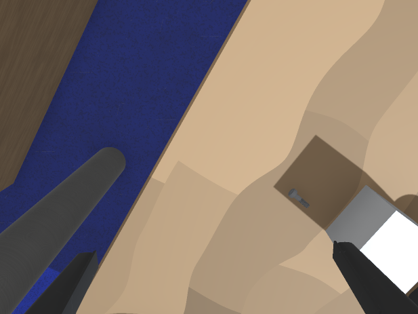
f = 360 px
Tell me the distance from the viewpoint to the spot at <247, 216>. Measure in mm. 300 mm
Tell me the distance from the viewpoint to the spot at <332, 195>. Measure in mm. 294 mm
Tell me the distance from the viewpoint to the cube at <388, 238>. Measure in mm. 248 mm
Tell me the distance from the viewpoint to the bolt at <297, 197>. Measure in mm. 289 mm
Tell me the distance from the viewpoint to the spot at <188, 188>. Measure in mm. 294 mm
